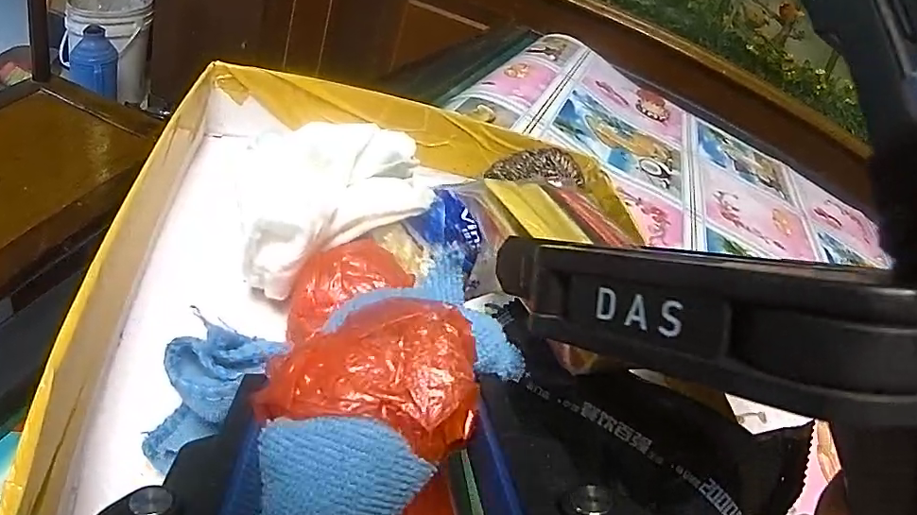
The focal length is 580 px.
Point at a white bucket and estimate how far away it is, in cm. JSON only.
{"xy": [125, 11], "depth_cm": 161.6}
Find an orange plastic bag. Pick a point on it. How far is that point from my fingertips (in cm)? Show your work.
Where the fingertips would meet: pixel (371, 387), depth: about 13.1 cm
Orange plastic bag: pixel (398, 361), depth: about 10.6 cm
Forward = object depth - fingertip depth = 10.6 - 13.1 = -2.5 cm
Right of the fingertips: about 0.5 cm
Down from the fingertips: about -1.2 cm
Distance = sqrt(forward^2 + right^2 + down^2) = sqrt((-2.5)^2 + 0.5^2 + (-1.2)^2) = 2.8 cm
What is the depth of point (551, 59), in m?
0.587
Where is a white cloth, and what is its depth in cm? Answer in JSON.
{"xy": [319, 186], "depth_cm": 21.7}
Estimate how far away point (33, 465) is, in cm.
11.7
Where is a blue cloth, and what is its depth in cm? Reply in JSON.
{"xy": [339, 481], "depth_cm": 9.4}
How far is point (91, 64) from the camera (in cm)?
145.6
